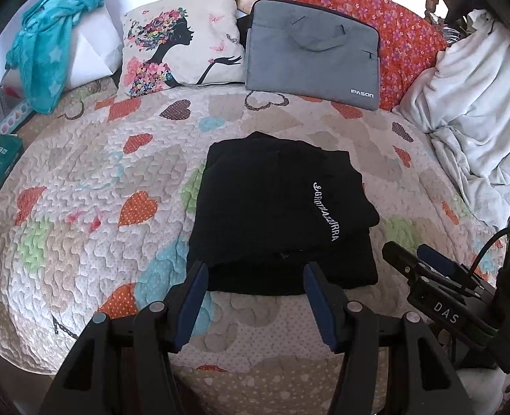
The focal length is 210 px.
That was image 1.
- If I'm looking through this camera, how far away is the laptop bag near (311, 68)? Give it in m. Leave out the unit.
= 0.435
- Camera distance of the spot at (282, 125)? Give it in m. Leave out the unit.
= 0.367
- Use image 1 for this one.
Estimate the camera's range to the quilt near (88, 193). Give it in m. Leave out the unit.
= 0.249
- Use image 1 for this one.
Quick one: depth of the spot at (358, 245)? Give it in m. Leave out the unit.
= 0.202
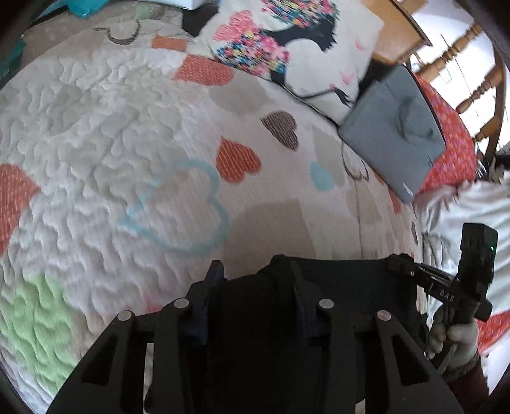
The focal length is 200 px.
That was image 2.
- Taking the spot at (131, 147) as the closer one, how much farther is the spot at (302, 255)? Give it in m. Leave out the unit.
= 0.063
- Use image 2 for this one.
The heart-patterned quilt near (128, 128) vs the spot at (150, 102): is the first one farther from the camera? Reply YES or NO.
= NO.
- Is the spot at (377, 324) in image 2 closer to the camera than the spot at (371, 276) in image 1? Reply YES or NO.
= YES.
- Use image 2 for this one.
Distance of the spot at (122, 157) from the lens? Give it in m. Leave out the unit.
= 0.141
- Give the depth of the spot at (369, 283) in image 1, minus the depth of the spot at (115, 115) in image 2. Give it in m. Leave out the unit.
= 0.041
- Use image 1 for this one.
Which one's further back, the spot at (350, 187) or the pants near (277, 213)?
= spot at (350, 187)
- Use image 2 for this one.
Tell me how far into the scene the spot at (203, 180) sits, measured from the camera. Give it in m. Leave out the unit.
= 0.184
